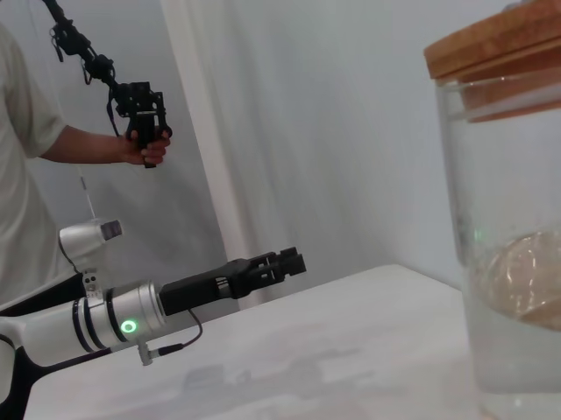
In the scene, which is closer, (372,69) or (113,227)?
(113,227)

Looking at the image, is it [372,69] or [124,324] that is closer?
[124,324]

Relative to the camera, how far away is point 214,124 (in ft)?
5.043

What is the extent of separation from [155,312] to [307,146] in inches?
23.61

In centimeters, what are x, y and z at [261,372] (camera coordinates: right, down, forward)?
(-2.8, 18.1, 59.7)

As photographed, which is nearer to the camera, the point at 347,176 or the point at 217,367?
the point at 217,367

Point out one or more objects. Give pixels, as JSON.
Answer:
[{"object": "person", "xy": [24, 155]}]

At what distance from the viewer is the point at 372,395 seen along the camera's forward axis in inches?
20.11

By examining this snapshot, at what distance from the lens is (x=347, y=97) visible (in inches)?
32.67

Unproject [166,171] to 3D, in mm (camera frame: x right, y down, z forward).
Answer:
(-367, -120, 1623)

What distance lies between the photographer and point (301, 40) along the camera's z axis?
924 millimetres

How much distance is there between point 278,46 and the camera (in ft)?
3.329

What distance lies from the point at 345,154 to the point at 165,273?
0.975 meters

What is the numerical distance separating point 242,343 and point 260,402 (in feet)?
0.463

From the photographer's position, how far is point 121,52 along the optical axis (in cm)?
154.8

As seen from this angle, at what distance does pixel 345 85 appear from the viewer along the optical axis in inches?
32.51

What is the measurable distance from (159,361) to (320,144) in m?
0.480

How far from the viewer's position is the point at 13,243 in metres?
1.027
